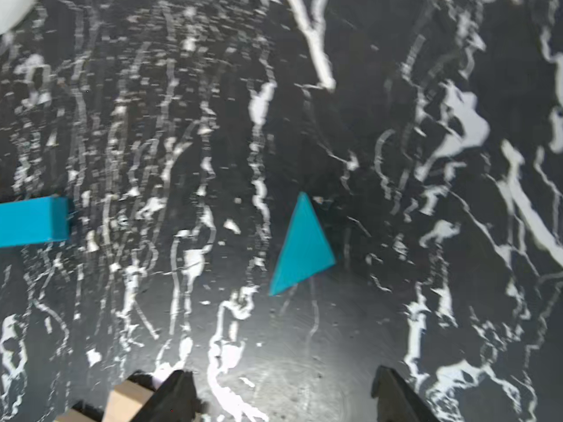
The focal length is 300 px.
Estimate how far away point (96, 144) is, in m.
0.222
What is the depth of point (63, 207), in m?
0.219
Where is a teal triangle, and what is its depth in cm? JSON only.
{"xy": [299, 246], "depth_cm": 15.9}
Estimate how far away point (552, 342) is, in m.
0.163
